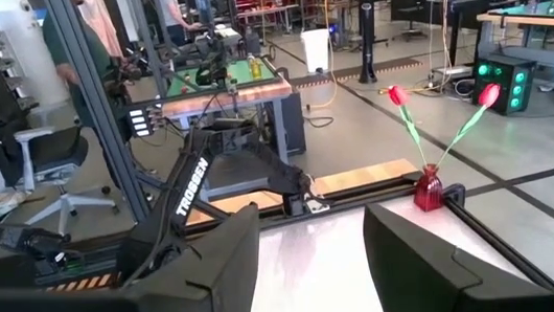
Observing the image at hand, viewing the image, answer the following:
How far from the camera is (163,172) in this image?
2.936 meters

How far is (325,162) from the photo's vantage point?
2833 mm

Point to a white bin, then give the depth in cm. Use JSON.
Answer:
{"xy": [315, 49], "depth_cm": 512.3}

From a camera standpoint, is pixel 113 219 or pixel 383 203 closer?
pixel 383 203

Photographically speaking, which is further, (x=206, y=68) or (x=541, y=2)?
(x=541, y=2)

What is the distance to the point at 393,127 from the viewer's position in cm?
328.0

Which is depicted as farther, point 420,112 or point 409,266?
point 420,112

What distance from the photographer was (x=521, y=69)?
300.9 centimetres

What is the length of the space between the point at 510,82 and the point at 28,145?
12.855 feet

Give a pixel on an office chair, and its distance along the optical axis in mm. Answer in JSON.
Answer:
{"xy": [47, 166], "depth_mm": 2250}

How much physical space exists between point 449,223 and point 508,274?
2.691 ft

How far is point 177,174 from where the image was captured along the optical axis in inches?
19.90

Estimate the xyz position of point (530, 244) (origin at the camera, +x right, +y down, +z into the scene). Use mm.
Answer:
(1325, 462, 1735)

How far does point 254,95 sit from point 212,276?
204.2 cm

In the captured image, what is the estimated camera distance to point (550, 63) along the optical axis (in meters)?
2.890

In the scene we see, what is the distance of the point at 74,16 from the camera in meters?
0.605

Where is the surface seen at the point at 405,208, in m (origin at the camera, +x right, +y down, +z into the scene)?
(0.325, 0.134, 0.854)

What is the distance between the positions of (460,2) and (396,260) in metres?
4.404

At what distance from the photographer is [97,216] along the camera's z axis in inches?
103.03
